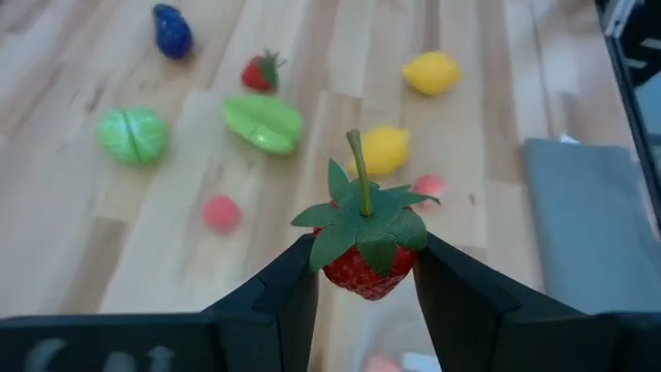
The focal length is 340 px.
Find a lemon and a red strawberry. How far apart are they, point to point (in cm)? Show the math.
Lemon: pixel (432, 72), depth ≈ 34.2 cm
Red strawberry: pixel (260, 71), depth ≈ 32.4 cm
Gap in the image plane ≈ 17.2 cm
Depth gap = 34.2 - 32.4 = 1.8 cm
Distance = √(gap in the image plane² + depth gap²) = √(17.2² + 1.8²) = 17.3 cm
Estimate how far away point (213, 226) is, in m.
0.28
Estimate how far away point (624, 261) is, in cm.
30.0
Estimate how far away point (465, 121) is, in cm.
36.4
